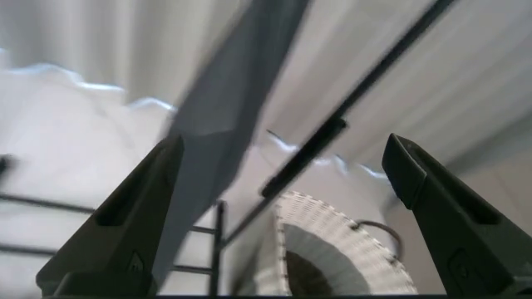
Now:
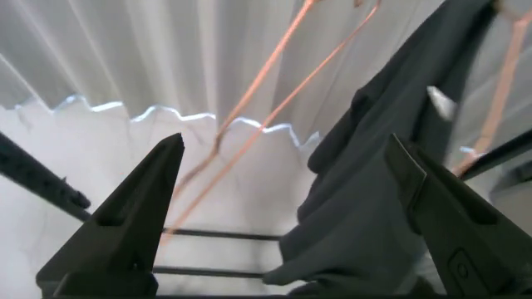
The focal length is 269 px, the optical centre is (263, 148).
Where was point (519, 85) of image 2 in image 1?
[405, 104]
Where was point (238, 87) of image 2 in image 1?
[154, 56]
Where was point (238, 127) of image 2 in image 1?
[150, 108]
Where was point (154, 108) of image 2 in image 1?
[49, 66]
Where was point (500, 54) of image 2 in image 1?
[392, 70]
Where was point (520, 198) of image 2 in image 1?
[405, 211]
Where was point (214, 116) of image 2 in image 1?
[123, 91]
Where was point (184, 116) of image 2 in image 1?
[86, 83]
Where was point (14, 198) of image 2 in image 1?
out of view
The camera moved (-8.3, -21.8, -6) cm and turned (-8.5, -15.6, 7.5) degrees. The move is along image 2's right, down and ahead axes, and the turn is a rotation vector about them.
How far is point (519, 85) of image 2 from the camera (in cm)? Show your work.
Same point in image 1: (405, 104)
Lens distortion: too large to triangulate
Depth by eye ~ 99.0 cm
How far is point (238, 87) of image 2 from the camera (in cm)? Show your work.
Same point in image 1: (154, 56)
Lens distortion: small
Without the rotation = (154, 56) rotated by (8.5, 15.6, -7.5) degrees = (216, 28)
Parallax in y = 28 - 87 = -59 px
Pixels from centre = 28 - 148 = -120 px
Depth = (focal length * move down - pixels from centre * move ahead) / parallax = (269 * (-21.8) - (-120) * (-6)) / (-59) = (-5864.2 - 720) / (-59) = -6584.2 / (-59) = 111.6 cm
